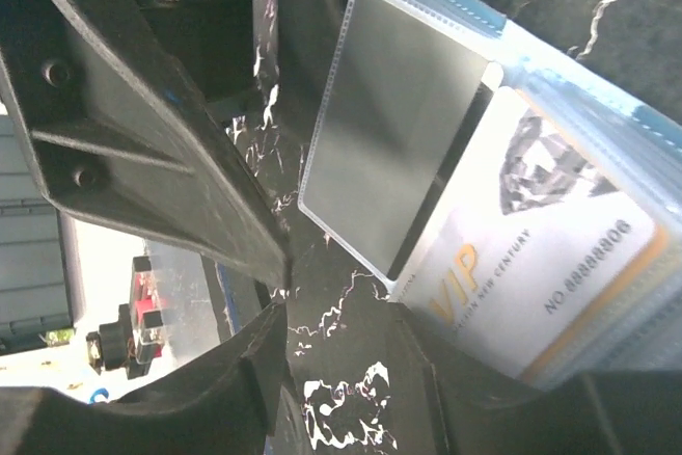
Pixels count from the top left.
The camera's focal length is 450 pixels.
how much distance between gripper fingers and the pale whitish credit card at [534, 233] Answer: 7.1 cm
